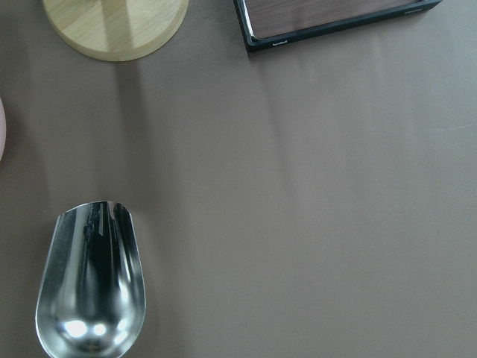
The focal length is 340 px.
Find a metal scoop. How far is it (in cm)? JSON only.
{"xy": [89, 290], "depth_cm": 31.8}
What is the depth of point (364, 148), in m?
0.363
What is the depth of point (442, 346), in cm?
35.6
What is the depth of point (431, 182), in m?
0.364
